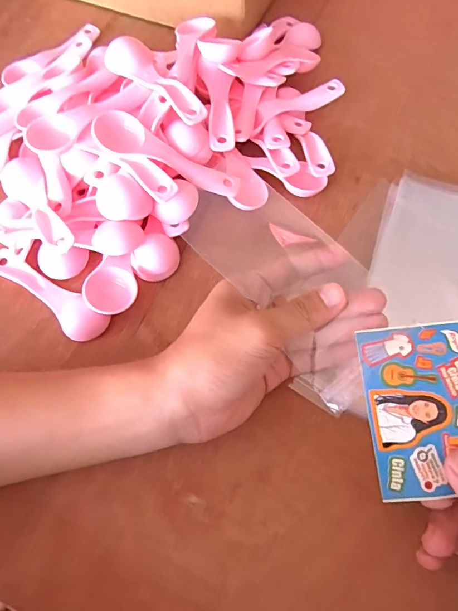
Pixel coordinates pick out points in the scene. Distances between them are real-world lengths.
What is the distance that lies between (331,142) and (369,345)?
21.5 centimetres

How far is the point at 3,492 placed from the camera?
10.23 inches

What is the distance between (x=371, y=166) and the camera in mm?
356

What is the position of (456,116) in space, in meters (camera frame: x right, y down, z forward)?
(0.206, -0.171, 0.375)

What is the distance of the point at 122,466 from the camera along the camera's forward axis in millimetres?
264

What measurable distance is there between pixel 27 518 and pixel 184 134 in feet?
0.926

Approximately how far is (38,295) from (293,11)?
1.272 ft

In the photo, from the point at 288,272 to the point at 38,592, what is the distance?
0.239 m

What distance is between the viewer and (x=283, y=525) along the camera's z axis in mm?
250

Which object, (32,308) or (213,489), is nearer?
(213,489)

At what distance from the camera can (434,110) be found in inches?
15.01

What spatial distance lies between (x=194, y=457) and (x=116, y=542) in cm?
6.5

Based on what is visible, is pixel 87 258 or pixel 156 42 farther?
pixel 156 42

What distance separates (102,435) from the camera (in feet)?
0.719

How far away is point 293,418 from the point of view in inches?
10.70

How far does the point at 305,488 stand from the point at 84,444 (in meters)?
0.135

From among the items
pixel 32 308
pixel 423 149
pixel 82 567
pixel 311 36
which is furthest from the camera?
pixel 311 36

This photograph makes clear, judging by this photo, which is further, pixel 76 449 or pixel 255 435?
pixel 255 435

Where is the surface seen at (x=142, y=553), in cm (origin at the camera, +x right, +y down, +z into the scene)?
(-5.1, 14.6, 24.4)

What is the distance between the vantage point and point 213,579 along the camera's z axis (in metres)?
0.239

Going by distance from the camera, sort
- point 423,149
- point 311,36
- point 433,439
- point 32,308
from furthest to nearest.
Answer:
point 311,36 → point 423,149 → point 32,308 → point 433,439

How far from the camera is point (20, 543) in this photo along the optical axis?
0.823 ft

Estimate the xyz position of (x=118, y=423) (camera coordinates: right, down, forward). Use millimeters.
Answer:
(-57, 61, 215)
